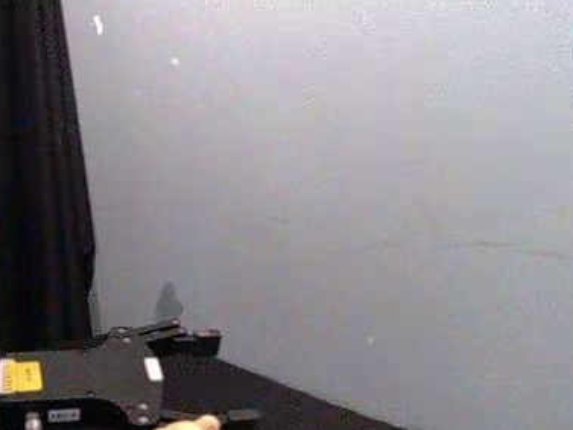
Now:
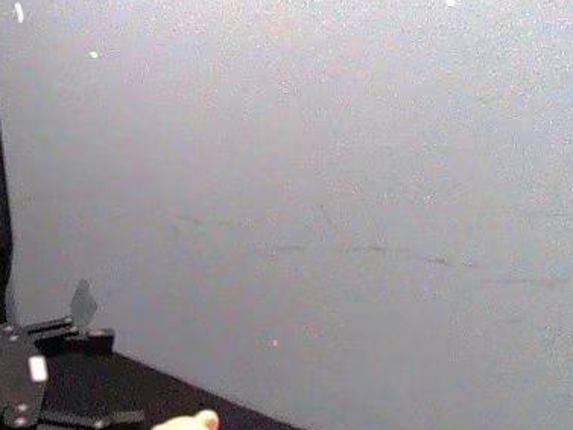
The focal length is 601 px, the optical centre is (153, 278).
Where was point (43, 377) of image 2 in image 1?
[159, 377]
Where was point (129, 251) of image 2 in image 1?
[215, 252]
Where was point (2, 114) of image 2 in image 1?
[83, 123]
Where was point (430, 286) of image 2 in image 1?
[543, 280]
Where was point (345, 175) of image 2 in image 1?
[445, 169]
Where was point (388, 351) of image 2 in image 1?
[496, 348]
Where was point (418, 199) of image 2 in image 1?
[527, 191]
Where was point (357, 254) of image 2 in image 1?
[460, 249]
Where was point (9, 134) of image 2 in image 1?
[90, 142]
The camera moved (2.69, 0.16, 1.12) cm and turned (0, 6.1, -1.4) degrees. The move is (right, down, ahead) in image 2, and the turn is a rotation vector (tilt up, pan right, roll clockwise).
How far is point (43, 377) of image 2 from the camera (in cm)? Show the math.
Match in image 1: (159, 377)
Lens distortion: small
With the camera's turn undone = (159, 377) rotated by (0, -6.1, 1.4) degrees = (92, 377)
Shift in x = 92 - 43 = 49 px
Pixels from centre = 92 - 153 = -61 px
Depth = (focal length * move right - pixels from centre * move ahead) / shift = (601 * 2.69 - (-61) * 1.12) / 49 = (1616.69 - (-68.32)) / 49 = 1685.01 / 49 = 34.4 cm
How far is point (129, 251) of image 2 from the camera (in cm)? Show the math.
Match in image 1: (215, 252)
Lens distortion: small
With the camera's turn undone = (215, 252) rotated by (0, -6.1, 1.4) degrees = (151, 253)
Shift in x = 151 - 129 = 22 px
Pixels from centre = 151 - 153 = -2 px
Depth = (focal length * move right - pixels from centre * move ahead) / shift = (601 * 2.69 - (-2) * 1.12) / 22 = (1616.69 - (-2.24)) / 22 = 1618.93 / 22 = 73.6 cm
